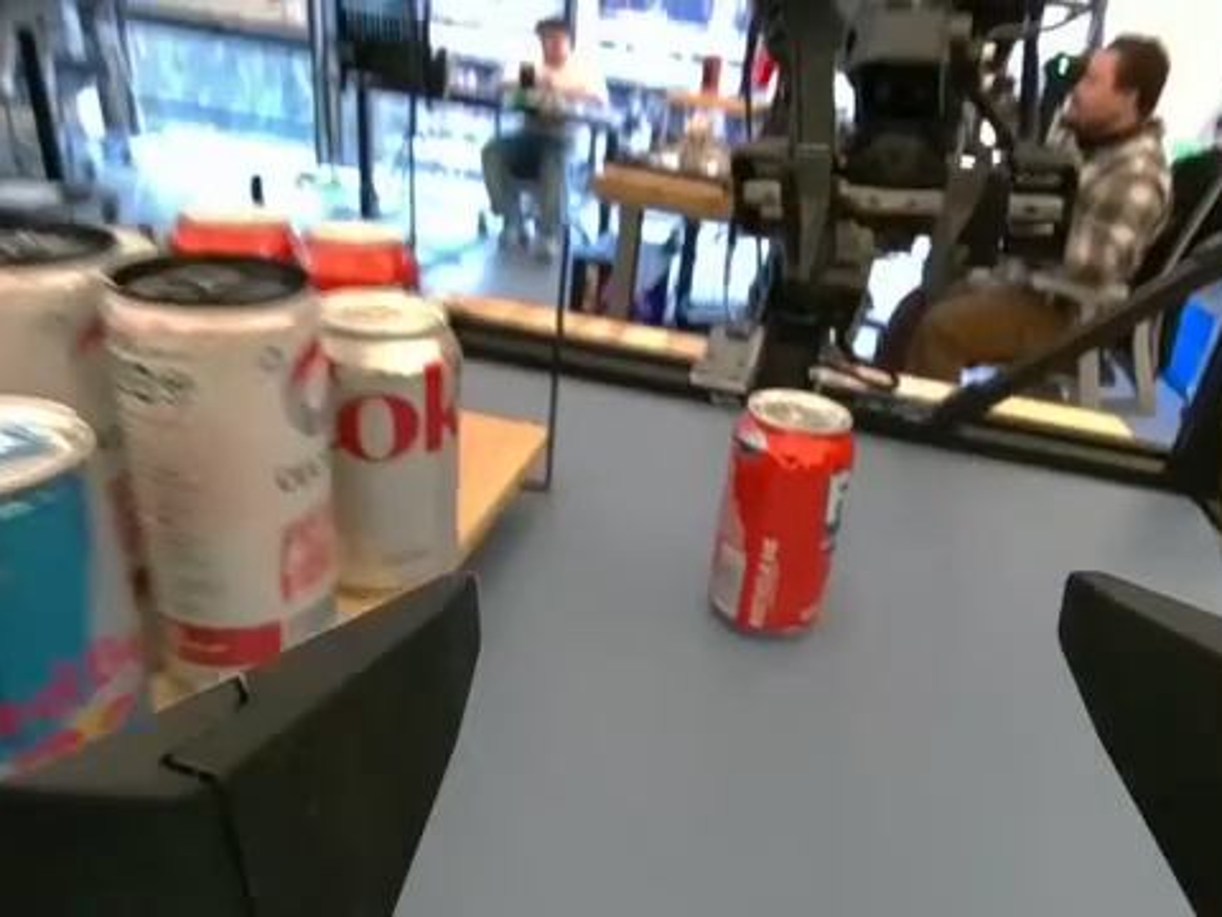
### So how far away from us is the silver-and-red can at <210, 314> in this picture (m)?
It's 0.226 m away.

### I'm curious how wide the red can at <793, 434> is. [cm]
Approximately 6.1 cm.

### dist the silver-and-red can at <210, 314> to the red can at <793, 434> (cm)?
About 26.6 cm, straight-line.

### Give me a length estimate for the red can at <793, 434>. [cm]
around 13.6 cm

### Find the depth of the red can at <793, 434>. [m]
0.417 m or so.

